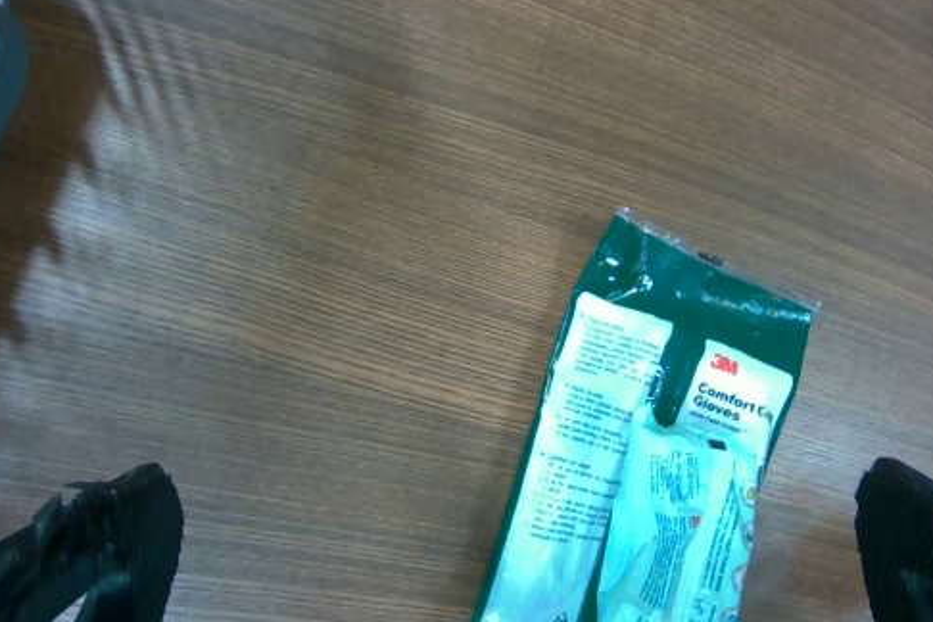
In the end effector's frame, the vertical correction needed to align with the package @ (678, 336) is 0.093 m down.
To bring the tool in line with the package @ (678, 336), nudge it right.
